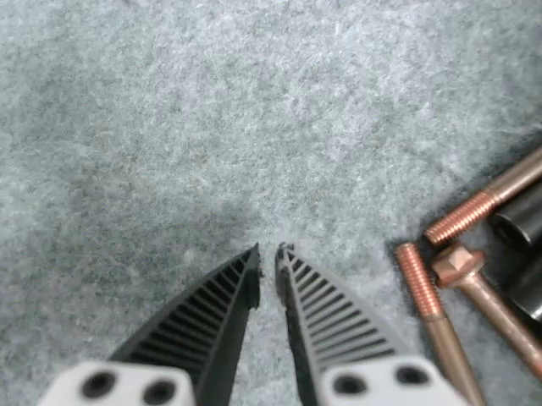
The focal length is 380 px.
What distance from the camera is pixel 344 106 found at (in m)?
0.164

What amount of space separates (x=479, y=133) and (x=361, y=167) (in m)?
0.050

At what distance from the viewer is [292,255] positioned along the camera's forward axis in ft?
0.402

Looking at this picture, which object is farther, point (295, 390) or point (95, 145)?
point (95, 145)

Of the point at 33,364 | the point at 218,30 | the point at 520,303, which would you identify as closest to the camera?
the point at 520,303

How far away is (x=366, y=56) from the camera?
0.550 ft

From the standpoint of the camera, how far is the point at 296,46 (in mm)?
171

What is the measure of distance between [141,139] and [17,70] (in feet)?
0.244

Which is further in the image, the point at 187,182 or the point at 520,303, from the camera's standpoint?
the point at 187,182

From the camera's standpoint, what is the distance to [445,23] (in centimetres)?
16.7

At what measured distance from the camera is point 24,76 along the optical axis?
0.597 feet

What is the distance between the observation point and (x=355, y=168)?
15.9 cm

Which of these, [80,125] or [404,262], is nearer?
[404,262]

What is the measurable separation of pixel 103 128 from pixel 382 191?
0.125 metres

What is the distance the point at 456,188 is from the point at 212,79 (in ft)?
0.373

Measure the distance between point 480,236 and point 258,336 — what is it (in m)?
0.095

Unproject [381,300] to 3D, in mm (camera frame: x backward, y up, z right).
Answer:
(-148, -37, 43)

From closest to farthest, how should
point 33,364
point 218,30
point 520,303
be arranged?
1. point 520,303
2. point 33,364
3. point 218,30

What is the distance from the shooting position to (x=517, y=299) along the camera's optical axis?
0.442ft

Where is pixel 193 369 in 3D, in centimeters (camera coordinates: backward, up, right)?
(-8.3, -3.6, -1.7)

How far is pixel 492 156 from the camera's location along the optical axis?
0.154 meters

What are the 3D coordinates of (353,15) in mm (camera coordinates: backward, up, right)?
(-172, 85, 37)

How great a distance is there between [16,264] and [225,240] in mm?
91
